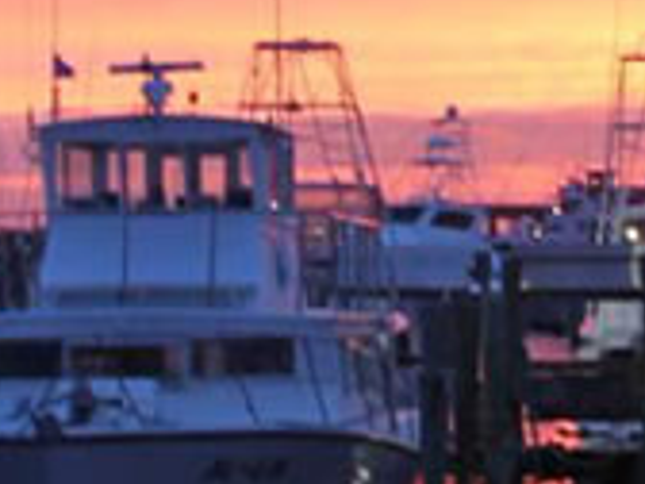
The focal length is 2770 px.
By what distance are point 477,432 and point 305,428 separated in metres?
5.89

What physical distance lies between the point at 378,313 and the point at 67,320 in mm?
5127

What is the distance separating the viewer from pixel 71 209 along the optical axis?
2757 centimetres

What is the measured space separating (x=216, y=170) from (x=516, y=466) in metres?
4.16

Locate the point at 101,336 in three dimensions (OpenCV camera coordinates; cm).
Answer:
(-196, 84, 2503)

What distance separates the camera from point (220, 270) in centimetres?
2690

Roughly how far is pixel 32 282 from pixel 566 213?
46447 mm

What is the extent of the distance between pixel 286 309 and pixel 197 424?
10.9ft

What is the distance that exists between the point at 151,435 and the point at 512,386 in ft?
21.5

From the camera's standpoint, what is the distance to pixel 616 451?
99.9 feet

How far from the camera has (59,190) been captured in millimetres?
27690

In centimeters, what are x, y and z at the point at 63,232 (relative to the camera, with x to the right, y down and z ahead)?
(-252, -10, 2738)

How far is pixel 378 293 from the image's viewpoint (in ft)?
100

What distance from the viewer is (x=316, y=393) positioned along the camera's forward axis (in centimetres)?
2539

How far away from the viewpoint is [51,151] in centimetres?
2763

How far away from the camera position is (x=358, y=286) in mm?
30094

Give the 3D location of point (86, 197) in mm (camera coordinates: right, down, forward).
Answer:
(-2317, -439, 27640)

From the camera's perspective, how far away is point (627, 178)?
45.3m
